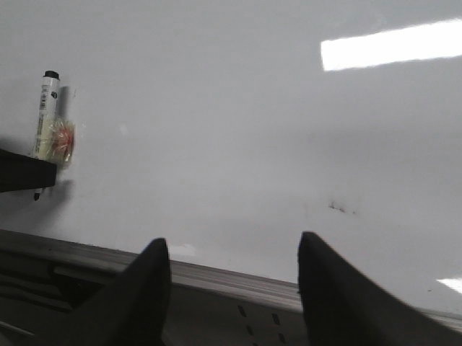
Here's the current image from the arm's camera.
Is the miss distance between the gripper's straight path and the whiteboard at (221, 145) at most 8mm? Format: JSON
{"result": false}
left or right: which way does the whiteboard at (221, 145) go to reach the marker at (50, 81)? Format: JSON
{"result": "left"}
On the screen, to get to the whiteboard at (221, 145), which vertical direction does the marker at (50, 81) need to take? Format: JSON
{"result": "down"}
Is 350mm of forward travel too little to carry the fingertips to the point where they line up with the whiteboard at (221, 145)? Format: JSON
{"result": false}
